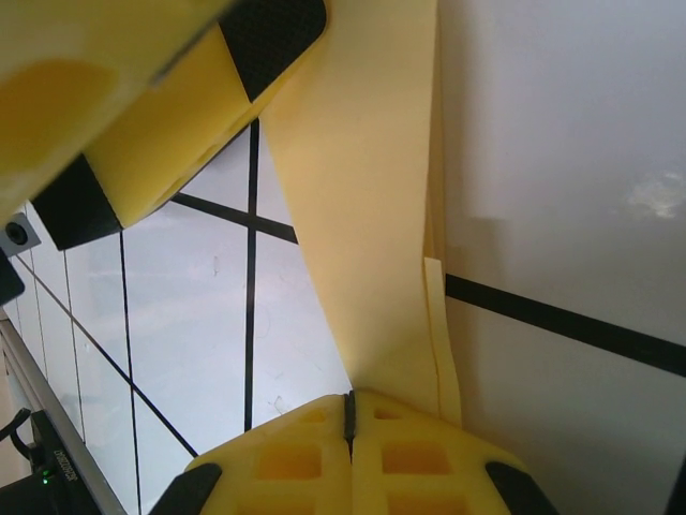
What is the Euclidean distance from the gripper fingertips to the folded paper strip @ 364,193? 0.049 m.
